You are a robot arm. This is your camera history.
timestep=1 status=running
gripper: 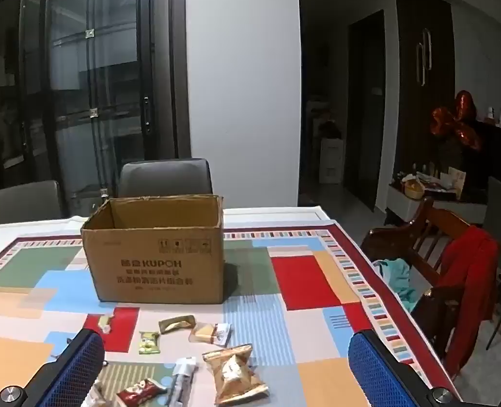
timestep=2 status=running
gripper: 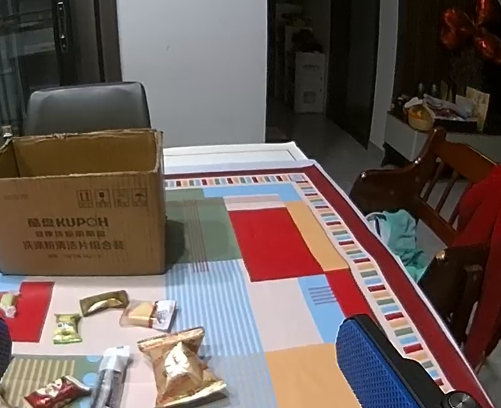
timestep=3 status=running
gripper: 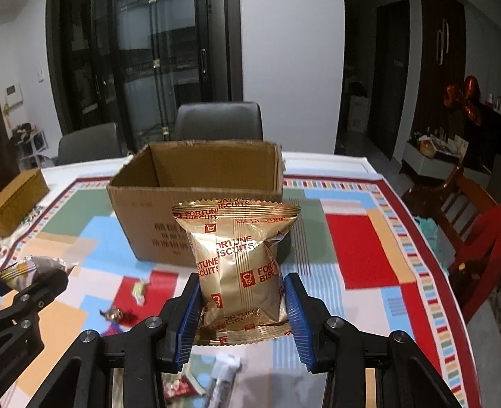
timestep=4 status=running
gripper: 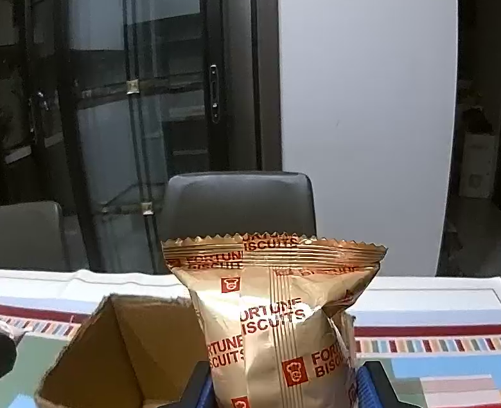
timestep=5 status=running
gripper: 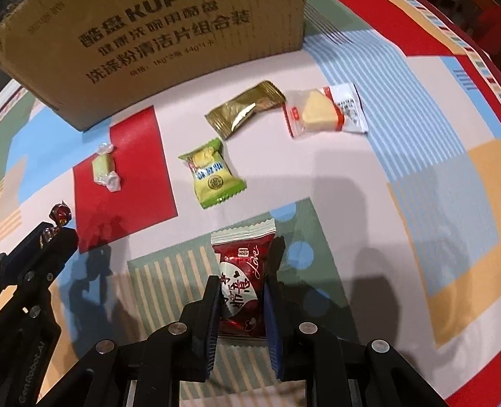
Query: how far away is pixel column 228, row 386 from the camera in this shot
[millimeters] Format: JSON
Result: {"estimate_mm": 123}
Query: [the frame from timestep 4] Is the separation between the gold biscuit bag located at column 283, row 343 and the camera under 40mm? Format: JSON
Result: {"estimate": false}
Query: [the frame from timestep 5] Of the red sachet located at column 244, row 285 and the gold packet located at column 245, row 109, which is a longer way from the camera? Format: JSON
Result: {"estimate": "gold packet"}
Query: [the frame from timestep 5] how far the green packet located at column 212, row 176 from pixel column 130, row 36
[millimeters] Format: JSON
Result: {"estimate_mm": 122}
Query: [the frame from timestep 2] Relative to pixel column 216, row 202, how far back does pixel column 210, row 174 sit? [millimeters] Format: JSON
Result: {"estimate_mm": 104}
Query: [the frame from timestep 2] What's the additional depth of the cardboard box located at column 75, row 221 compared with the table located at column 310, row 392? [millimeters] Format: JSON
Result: {"estimate_mm": 82}
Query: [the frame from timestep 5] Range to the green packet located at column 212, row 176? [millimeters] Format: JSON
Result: {"estimate_mm": 152}
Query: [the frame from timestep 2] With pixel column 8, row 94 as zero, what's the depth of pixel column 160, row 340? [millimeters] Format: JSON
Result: {"estimate_mm": -1125}
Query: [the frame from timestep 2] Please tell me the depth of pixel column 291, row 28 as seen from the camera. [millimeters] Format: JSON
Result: {"estimate_mm": 3611}
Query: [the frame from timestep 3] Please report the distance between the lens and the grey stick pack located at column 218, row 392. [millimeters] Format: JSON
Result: {"estimate_mm": 184}
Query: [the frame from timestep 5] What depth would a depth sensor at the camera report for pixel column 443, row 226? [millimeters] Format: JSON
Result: {"estimate_mm": 135}
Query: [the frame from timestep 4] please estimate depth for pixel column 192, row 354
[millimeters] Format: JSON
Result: {"estimate_mm": 368}
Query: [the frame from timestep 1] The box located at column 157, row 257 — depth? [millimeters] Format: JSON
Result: {"estimate_mm": 449}
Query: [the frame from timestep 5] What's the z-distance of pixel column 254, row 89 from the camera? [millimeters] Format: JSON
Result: {"estimate_mm": 172}
